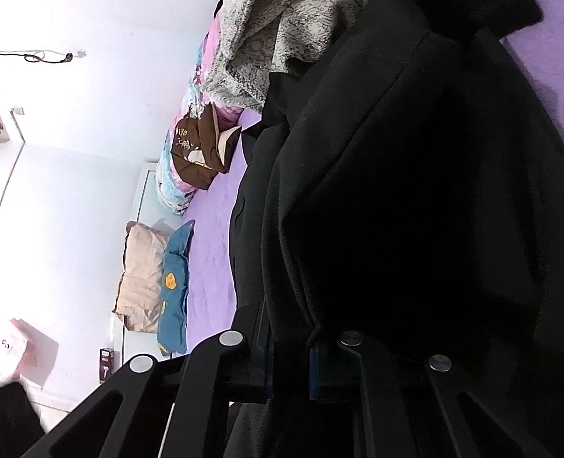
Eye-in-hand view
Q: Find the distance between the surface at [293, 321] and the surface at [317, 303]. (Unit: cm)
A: Roughly 1.0 cm.
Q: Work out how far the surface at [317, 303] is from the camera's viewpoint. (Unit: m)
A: Roughly 0.089 m.
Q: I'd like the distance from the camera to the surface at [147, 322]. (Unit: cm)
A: Roughly 140.8 cm.
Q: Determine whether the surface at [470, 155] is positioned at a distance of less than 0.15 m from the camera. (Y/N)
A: Y.
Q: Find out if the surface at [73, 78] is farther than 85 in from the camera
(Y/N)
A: N.
